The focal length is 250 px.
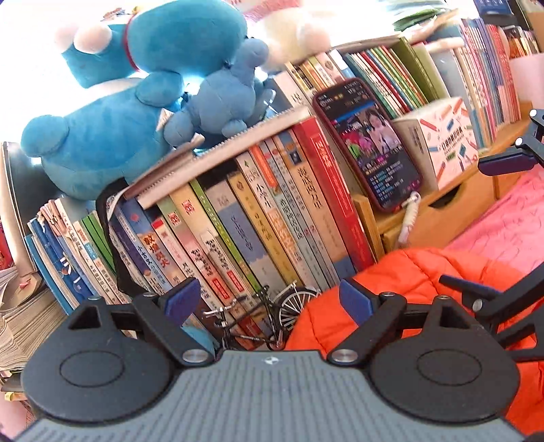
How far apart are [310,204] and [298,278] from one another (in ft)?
0.320

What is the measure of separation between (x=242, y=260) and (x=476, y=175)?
0.348 m

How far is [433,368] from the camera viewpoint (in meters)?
0.046

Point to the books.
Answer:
(272, 217)

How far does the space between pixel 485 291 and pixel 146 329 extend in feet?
0.602

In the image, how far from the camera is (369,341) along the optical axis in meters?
0.066

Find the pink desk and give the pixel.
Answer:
[510,221]

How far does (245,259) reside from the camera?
0.313 metres

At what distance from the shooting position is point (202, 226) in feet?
0.873

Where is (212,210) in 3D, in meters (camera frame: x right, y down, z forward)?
(-0.064, -0.010, 0.269)

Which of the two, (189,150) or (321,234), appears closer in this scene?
(189,150)

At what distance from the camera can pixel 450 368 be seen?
0.145 feet

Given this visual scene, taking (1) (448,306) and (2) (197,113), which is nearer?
(1) (448,306)

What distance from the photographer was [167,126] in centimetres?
24.5

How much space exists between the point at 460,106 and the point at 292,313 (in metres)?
0.358

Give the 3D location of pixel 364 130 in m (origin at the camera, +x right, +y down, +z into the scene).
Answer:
(0.111, -0.107, 0.275)

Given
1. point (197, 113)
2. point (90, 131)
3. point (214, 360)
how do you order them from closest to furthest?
point (214, 360) < point (90, 131) < point (197, 113)

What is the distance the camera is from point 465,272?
0.622 feet

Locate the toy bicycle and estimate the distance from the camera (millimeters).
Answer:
(268, 316), 283 millimeters

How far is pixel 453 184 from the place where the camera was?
0.272 m
